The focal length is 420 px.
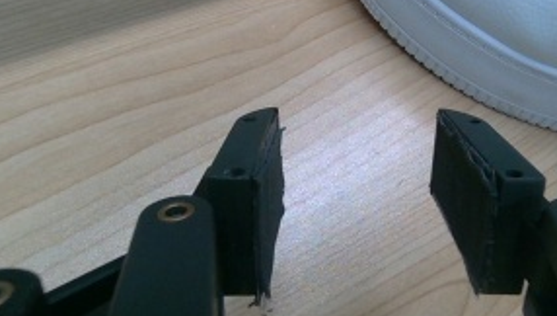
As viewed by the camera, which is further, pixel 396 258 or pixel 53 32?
pixel 53 32

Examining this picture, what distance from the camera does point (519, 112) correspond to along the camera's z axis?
0.174 meters

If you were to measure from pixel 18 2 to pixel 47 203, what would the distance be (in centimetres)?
8.8

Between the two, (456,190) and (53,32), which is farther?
(53,32)

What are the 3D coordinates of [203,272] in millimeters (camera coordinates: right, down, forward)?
(-11, 16, 63)

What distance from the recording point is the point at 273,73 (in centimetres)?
17.5

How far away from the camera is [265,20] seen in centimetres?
18.8

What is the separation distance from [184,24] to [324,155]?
0.268ft

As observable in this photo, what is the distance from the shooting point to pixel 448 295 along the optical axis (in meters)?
0.138

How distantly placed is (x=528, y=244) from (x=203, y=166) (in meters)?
0.107

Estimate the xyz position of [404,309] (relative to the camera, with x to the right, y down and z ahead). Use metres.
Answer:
(0.041, 0.049, 0.135)

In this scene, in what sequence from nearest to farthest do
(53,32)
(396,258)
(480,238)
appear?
(480,238) → (396,258) → (53,32)

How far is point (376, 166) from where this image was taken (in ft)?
0.521

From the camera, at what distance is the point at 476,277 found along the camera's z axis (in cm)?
8.2

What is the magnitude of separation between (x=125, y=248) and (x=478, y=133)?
0.352ft

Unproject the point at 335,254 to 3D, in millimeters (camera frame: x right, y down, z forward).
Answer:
(20, 32, 141)

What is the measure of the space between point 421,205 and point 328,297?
49 mm

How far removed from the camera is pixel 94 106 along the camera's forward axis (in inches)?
6.24

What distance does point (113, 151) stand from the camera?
0.151 m

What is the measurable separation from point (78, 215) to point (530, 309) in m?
0.127

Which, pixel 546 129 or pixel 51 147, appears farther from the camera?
pixel 546 129

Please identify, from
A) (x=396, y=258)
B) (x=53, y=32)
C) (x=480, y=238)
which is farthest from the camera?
(x=53, y=32)

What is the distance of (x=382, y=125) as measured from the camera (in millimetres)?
168
